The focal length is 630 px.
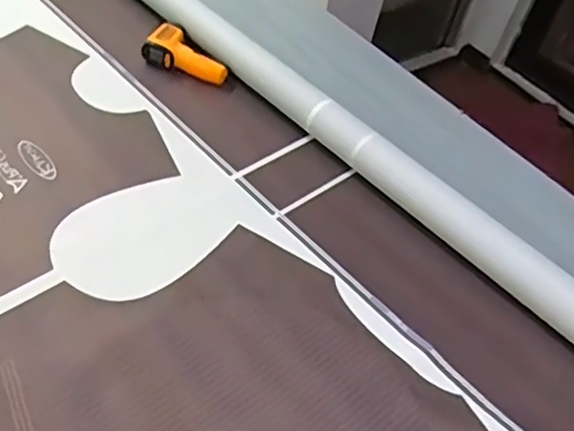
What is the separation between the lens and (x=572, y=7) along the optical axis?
2313 mm

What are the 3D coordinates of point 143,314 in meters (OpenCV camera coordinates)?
(-0.161, 0.112, 0.693)

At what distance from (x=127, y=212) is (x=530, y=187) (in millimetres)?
613

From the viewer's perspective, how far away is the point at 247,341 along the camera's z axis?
68.7 cm

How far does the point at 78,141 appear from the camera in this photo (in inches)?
34.22

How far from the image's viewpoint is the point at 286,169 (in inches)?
35.04

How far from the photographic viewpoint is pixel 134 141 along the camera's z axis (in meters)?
0.88

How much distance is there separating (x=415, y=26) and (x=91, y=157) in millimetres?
1796

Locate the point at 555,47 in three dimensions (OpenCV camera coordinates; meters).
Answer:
(0.982, -0.616, 2.388)

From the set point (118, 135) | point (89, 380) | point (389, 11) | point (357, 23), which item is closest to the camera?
point (89, 380)

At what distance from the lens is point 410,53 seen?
8.089 ft

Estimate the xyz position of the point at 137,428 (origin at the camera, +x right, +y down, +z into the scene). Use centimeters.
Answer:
(-14.7, 20.9, 60.5)

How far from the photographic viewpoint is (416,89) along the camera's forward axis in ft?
3.40

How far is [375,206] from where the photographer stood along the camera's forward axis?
869 millimetres

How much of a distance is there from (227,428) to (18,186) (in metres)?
0.43

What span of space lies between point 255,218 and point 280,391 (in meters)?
0.24

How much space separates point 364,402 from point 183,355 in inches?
7.82

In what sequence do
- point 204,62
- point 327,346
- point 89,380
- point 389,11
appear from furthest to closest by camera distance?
point 389,11 → point 204,62 → point 327,346 → point 89,380

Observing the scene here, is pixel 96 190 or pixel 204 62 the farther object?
pixel 204 62

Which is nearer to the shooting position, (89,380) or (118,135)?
(89,380)

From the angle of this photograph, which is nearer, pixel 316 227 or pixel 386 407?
pixel 386 407

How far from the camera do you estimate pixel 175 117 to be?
3.089ft

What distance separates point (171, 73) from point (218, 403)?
57.1 cm
